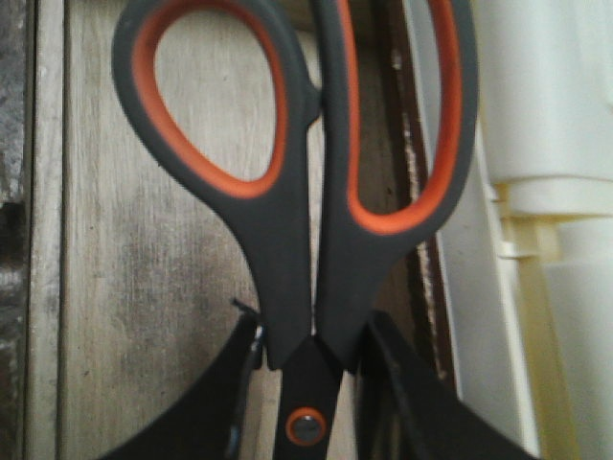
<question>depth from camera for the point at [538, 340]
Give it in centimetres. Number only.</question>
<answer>17.1</answer>
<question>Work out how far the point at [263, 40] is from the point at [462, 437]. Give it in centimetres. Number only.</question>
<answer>7.6</answer>
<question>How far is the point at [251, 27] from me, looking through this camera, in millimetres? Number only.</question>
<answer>90</answer>
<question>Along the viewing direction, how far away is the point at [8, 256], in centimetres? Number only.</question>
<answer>19.2</answer>
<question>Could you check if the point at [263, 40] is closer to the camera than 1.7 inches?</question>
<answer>No.</answer>
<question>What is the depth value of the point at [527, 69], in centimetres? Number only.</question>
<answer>16.8</answer>
